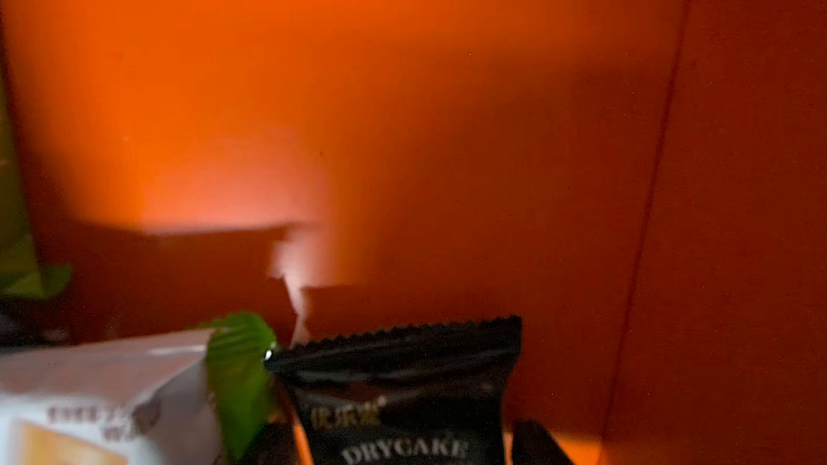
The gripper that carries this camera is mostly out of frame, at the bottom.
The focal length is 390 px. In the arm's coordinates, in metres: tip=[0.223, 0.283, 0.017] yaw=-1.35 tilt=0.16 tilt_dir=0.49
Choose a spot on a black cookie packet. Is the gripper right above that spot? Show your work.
Black cookie packet: at (407, 453)
Spot straight below the gripper: (400, 442)
Gap right in the picture ≈ 0.002 m
Gap up in the picture ≈ 0.004 m
Picture right, in the arm's axes = (cos(yaw), sin(yaw)) = (cos(-1.35), sin(-1.35)) = (0.219, -0.976)
Picture up, in the arm's axes = (-sin(yaw), cos(yaw)) = (0.976, 0.219)
Move = gap right * picture right + gap up * picture up = 0.002 * (0.219, -0.976) + 0.004 * (0.976, 0.219) = (0.004, -0.001) m
New position = tip + move = (0.223, 0.283) + (0.004, -0.001) = (0.227, 0.282) m
Distance to move = sqrt(0.004^2 + (-0.001)^2) = 0.004 m
Lined up (within 0.02 m)? 0.004 < 0.02, so yes
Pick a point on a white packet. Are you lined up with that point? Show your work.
White packet: at (62, 453)
Spot straight below the gripper: (400, 442)
Gap right in the picture ≈ -0.054 m
Gap up in the picture ≈ 0.023 m, ignoring height (the point only appears below the landing spot because of the viewpoint)
Picture right, in the arm's axes = (cos(yaw), sin(yaw)) = (cos(-1.35), sin(-1.35)) = (0.219, -0.976)
Picture up, in the arm's axes = (-sin(yaw), cos(yaw)) = (0.976, 0.219)
Move = gap right * picture right + gap up * picture up = -0.054 * (0.219, -0.976) + 0.023 * (0.976, 0.219) = (0.011, 0.058) m
New position = tip + move = (0.223, 0.283) + (0.011, 0.058) = (0.234, 0.341) m
Distance to move = sqrt(0.011^2 + 0.058^2) = 0.059 m
Lined up (within 0.02 m)? 0.059 >= 0.02, so no
